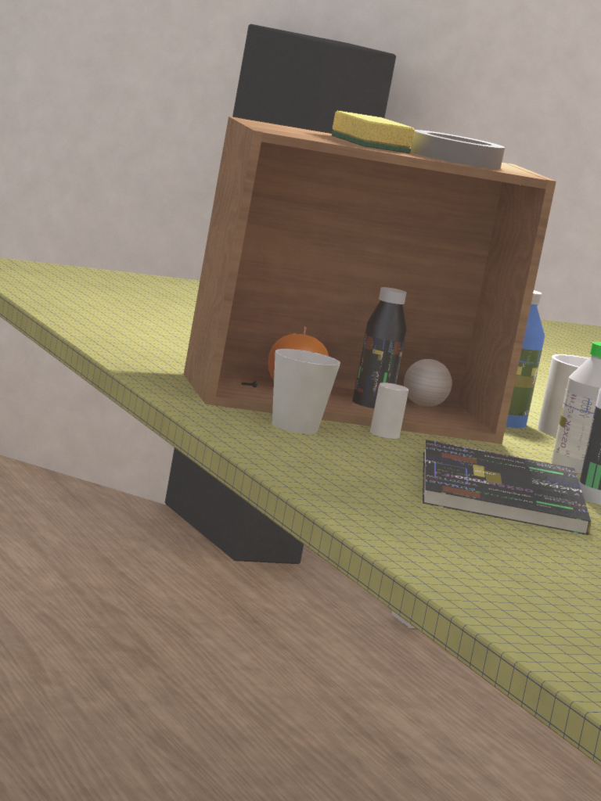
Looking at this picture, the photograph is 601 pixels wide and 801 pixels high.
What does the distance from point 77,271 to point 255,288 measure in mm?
686

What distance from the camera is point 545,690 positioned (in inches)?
61.65

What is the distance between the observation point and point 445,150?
2.360 meters

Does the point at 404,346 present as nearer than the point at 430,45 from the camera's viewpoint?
Yes

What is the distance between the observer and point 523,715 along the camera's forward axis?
429.7cm

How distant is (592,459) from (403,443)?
0.227 meters

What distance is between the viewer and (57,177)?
215.17 inches

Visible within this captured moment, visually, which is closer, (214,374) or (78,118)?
(214,374)

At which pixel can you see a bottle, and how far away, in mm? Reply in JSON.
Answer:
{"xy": [381, 346], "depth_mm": 2421}

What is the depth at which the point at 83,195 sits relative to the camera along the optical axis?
543.9cm

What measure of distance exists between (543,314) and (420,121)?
21.52 inches

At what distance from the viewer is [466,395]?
99.72 inches

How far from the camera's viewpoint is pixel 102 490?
545.6 centimetres

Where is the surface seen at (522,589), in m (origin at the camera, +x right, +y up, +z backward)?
(0.190, -0.162, -1.814)

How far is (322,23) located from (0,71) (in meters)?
0.922

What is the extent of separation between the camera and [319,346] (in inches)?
95.67

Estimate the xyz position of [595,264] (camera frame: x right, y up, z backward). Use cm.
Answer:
(68.0, 31.4, -488.9)
